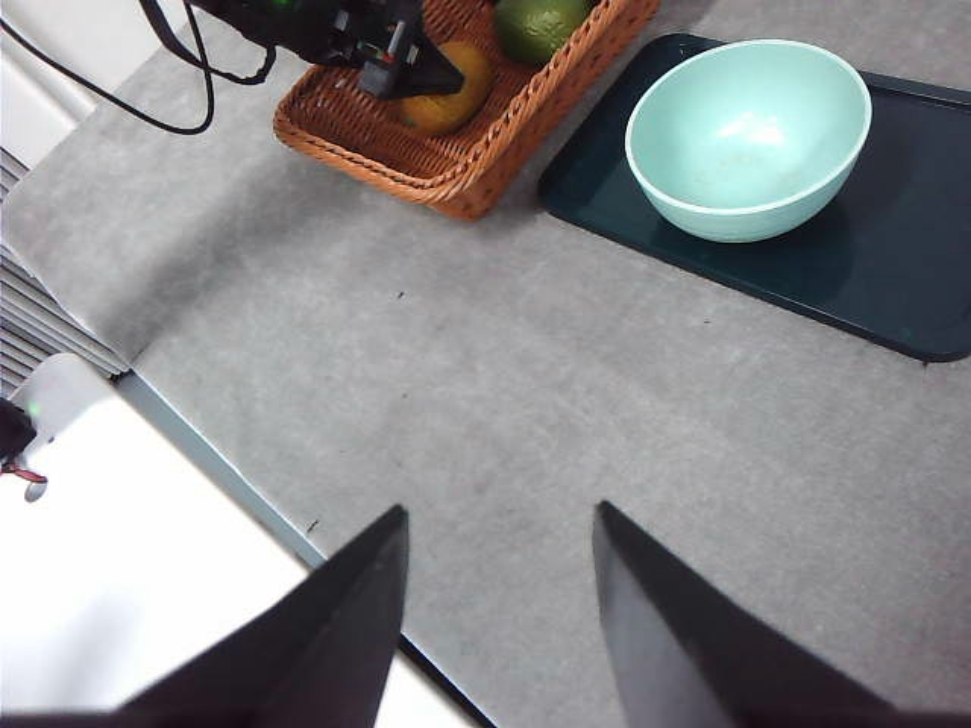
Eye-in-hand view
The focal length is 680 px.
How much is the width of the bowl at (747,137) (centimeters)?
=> Something like 11.8 cm.
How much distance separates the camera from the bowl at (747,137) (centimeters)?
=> 40.8 cm from the camera.
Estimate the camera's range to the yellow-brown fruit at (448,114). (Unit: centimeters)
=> Roughly 46.7 cm from the viewpoint.
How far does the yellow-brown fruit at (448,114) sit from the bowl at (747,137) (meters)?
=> 0.194 m
